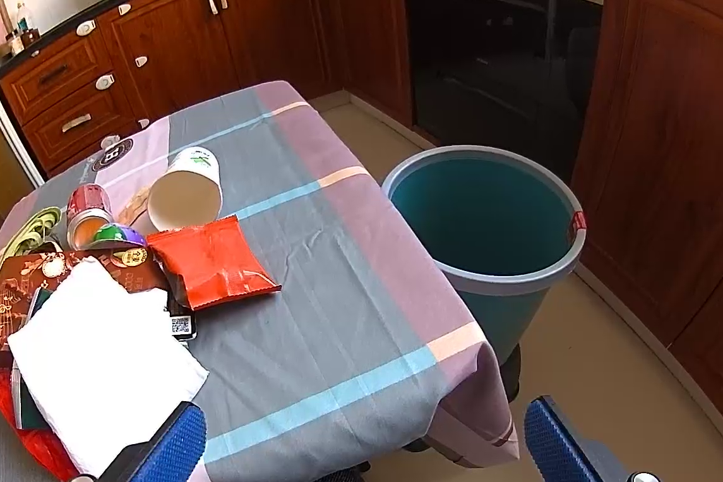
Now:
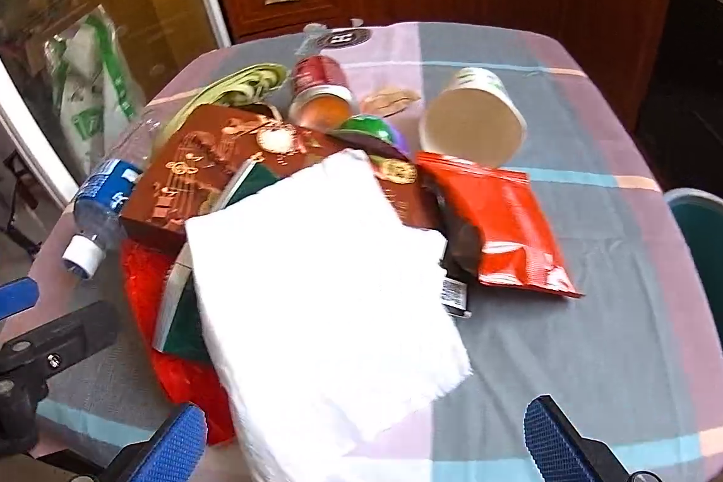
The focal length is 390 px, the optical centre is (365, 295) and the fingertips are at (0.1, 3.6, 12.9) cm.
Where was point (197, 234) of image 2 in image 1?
[14, 345]
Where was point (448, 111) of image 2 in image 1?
[162, 197]
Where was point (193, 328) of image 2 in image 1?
[32, 406]
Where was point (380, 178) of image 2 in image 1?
[120, 267]
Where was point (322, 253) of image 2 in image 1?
[83, 331]
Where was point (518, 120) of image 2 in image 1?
[213, 181]
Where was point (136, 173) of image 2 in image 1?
out of view
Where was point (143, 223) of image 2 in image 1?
out of view
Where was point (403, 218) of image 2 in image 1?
[134, 290]
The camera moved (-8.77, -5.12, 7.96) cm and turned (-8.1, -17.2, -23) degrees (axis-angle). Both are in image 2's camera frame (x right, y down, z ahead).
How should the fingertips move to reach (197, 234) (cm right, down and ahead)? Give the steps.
Match in image 1: (14, 345)
Lens distortion: too large to triangulate
Depth ≈ 15.5 cm
Right of the camera ≈ -7.2 cm
Down from the camera ≈ -2.6 cm
From the fingertips = (right, down, depth) − fingertips = (-7.2, -2.6, 15.5) − (0.1, 3.6, 12.9) = (-7.3, -6.2, 2.6) cm
Between the fingers? no
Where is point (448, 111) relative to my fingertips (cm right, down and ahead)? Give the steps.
Match in image 1: (162, 197)
Lens distortion: too large to triangulate
Depth ≈ 24.2 cm
Right of the camera ≈ 5.7 cm
Down from the camera ≈ -12.6 cm
From the fingertips = (right, down, depth) − fingertips = (5.7, -12.6, 24.2) − (0.1, 3.6, 12.9) = (5.6, -16.2, 11.3) cm
Between the fingers? no
